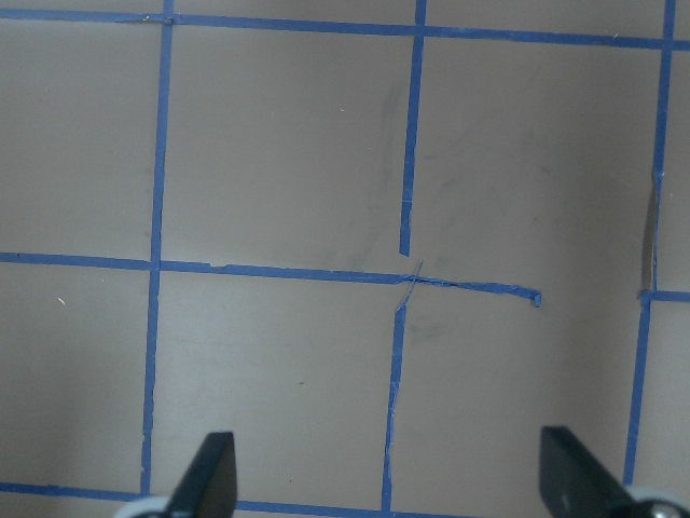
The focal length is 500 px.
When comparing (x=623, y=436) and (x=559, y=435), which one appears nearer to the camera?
(x=559, y=435)

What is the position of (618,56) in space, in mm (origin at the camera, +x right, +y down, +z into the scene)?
(257, -193, 472)

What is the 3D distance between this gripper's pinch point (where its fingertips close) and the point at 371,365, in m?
0.335

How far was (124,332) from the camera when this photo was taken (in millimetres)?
496

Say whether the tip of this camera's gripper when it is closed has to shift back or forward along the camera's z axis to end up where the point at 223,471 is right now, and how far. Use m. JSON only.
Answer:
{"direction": "back", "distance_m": 0.029}

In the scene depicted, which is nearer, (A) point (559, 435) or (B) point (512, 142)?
(A) point (559, 435)

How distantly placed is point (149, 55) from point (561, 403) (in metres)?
0.524

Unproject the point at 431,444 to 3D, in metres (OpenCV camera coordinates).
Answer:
(0.084, 0.181, 0.495)

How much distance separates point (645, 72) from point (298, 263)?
37.7 cm

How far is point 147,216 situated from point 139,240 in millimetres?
25

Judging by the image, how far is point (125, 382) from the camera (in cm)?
49.8

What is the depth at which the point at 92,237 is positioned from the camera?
492 millimetres

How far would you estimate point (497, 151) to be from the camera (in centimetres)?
47.9

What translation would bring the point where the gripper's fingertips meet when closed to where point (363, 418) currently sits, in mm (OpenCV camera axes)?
(5, 98, 335)

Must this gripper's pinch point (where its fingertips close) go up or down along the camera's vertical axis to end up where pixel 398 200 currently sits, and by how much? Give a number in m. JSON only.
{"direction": "up", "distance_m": 0.116}

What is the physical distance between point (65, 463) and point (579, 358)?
524 mm

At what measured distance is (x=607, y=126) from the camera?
0.475m

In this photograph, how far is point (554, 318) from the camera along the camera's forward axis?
486 millimetres

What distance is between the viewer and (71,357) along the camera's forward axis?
498mm

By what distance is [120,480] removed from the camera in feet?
1.653

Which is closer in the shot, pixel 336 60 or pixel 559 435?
pixel 559 435

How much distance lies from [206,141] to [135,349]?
21.6cm

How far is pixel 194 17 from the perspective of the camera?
1.571ft

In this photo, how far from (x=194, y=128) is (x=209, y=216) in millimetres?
85

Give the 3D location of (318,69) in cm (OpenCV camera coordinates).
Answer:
(-2.7, -18.3, 47.9)
